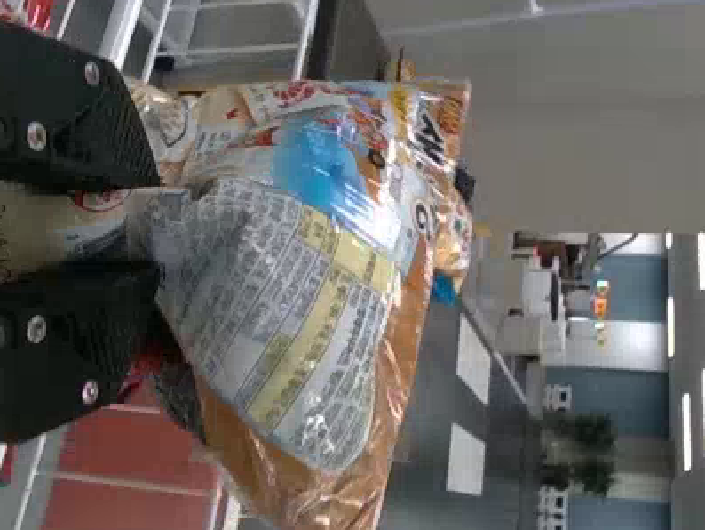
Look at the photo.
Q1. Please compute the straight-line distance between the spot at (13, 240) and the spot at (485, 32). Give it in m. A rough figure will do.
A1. 1.6 m

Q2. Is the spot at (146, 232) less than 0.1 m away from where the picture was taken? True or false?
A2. false

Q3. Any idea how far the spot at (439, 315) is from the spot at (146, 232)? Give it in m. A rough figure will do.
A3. 5.0 m

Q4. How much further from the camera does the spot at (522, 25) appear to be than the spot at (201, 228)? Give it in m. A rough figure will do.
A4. 1.4 m

